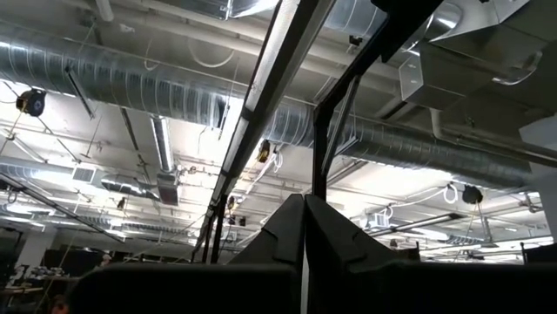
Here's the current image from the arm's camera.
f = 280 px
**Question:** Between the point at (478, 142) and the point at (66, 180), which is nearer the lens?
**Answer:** point at (478, 142)

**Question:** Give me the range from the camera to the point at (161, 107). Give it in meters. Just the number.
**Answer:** 2.50

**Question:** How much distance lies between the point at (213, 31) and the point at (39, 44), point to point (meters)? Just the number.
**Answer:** 1.36

